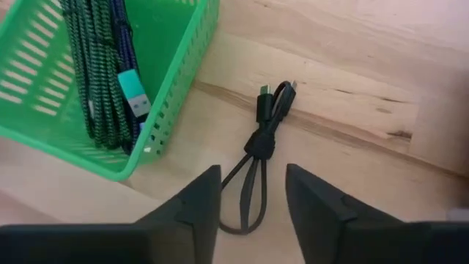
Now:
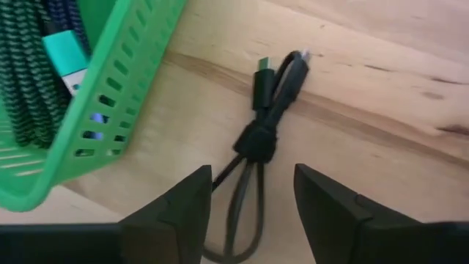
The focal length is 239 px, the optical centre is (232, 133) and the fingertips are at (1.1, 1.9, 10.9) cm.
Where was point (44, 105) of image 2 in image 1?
[116, 118]
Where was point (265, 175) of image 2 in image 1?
[267, 168]
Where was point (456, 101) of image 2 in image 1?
[400, 114]
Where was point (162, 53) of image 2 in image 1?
[190, 82]
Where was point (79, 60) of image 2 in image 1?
[138, 88]
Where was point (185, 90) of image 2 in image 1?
[205, 108]
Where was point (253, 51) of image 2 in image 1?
[256, 80]
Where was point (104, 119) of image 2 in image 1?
[158, 128]
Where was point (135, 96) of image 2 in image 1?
[173, 112]
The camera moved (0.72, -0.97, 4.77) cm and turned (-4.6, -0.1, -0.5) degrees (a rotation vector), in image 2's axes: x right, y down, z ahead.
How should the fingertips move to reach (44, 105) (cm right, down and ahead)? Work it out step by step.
Same point in image 1: (116, 118)
Lens distortion: small
Corrected for the turn = (116, 118) rotated by (4.6, 0.1, 0.5) degrees = (116, 98)
Disparity in x = 116 − 44 = 72 px
Pixels from centre = 116 − 232 = -116 px
Depth = (focal length × move right − pixels from centre × move ahead) ÷ disparity = (239 × 0.72 − (-116) × 4.77) ÷ 72 = (172.08 − (-553.32)) ÷ 72 = 725.4 ÷ 72 = 10.1 cm
Right of the camera ≈ -8.1 cm
Down from the camera ≈ -1.2 cm
From the fingertips = (right, down, depth) − fingertips = (-8.1, -1.2, 10.1) − (1.1, 1.9, 10.9) = (-9.2, -3.1, -0.8) cm
If I closed now, would that point be between the fingertips? no
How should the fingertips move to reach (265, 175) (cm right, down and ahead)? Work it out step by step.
Same point in image 1: (267, 168)
Lens distortion: small
Corrected for the turn = (267, 168) rotated by (4.6, 0.1, 0.5) degrees = (267, 149)
Disparity in y = 149 − 175 = -26 px
Pixels from centre = 149 − 133 = 16 px
Depth = (focal length × move down − pixels from centre × move ahead) ÷ disparity = (239 × (-0.97) − 16 × 4.77) ÷ (-26) = (-231.83 − 76.32) ÷ (-26) = -308.15 ÷ (-26) = 11.9 cm
Right of the camera = (x − centre x) × depth ÷ focal length = (265 − 232) × 11.9 ÷ 239 = 1.6 cm
Down from the camera = (y − centre y) × depth ÷ focal length = (175 − 133) × 11.9 ÷ 239 = 2.1 cm
From the fingertips = (right, down, depth) − fingertips = (1.6, 2.1, 11.9) − (1.1, 1.9, 10.9) = (0.5, 0.2, 1.0) cm
If I closed now, would that point be between the fingertips? maybe
